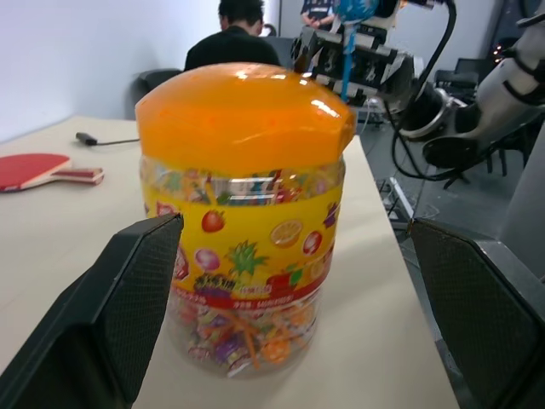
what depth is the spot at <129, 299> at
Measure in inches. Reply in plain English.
The distance between the lens and the spot at <129, 299> is 2.6 in.
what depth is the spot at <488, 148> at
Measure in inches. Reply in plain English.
The distance between the lens and the spot at <488, 148> is 15.7 in.
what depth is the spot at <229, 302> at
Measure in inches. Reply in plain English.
The distance between the lens and the spot at <229, 302> is 8.0 in.
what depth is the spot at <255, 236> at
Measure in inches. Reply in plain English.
The distance between the lens and the spot at <255, 236> is 7.1 in.
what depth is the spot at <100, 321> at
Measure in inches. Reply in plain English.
The distance between the lens and the spot at <100, 321> is 2.2 in.
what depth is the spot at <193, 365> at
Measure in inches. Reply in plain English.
The distance between the lens and the spot at <193, 365> is 9.8 in.
